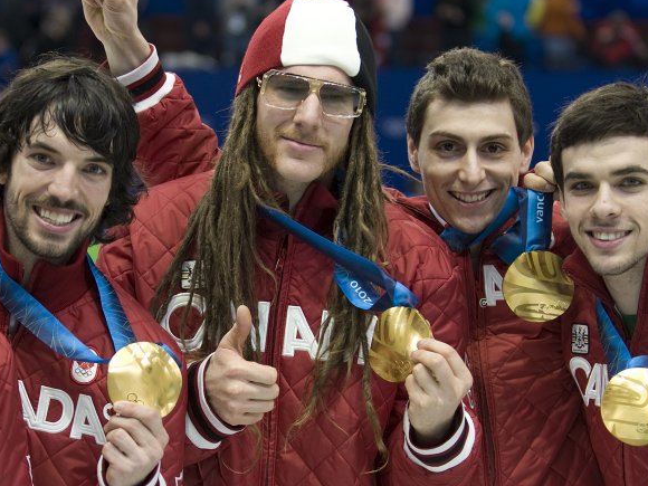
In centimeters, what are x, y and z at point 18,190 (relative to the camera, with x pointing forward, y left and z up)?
(241, 57, 10)

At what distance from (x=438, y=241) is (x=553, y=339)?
0.34 metres

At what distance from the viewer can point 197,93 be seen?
12815 millimetres

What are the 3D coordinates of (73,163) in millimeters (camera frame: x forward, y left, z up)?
(2409, 462, 146)

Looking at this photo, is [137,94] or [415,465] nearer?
[415,465]

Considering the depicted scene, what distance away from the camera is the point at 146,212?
2.74 m

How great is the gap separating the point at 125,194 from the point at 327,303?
0.45 meters

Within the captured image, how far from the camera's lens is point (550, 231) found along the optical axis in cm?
276

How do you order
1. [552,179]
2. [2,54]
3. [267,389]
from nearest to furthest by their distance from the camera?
[267,389], [552,179], [2,54]

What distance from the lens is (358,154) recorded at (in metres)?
2.72

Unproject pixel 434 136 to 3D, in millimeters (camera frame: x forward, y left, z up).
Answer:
(2889, -237, 229)

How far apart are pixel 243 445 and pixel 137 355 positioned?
0.48 metres

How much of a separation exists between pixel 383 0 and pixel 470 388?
11899 mm

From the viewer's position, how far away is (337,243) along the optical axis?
2.65 m

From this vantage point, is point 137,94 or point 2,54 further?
point 2,54

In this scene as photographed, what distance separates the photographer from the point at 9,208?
245 cm

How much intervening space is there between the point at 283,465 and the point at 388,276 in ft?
1.39

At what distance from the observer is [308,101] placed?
2.66 meters

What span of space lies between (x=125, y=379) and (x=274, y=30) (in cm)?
93

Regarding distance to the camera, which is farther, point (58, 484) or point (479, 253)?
point (479, 253)

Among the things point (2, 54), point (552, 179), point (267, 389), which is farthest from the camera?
point (2, 54)

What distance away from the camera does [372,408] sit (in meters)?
2.56

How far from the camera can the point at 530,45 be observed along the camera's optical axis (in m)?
14.0
